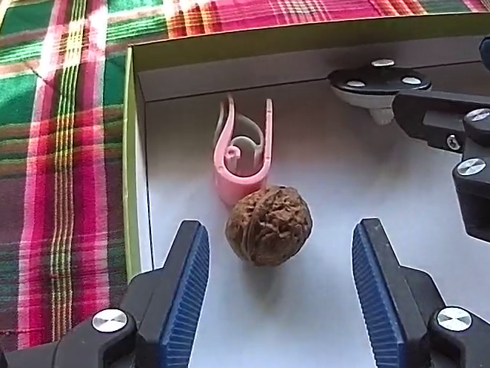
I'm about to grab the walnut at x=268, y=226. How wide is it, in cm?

2.9 centimetres

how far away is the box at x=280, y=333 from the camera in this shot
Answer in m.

0.142 metres

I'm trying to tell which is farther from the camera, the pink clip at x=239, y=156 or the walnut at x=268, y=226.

The pink clip

